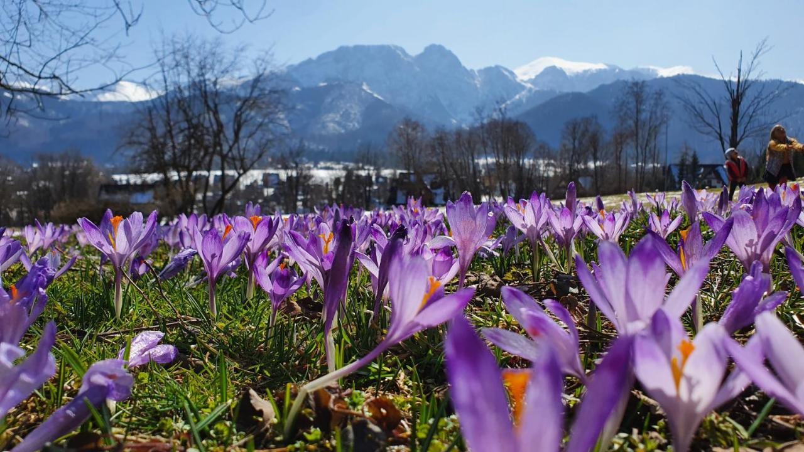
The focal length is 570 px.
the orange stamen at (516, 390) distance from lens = 20.6 centimeters
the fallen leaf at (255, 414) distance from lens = 32.5 centimeters
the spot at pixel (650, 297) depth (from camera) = 24.8 centimeters
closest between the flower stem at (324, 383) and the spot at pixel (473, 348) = the spot at pixel (473, 348)
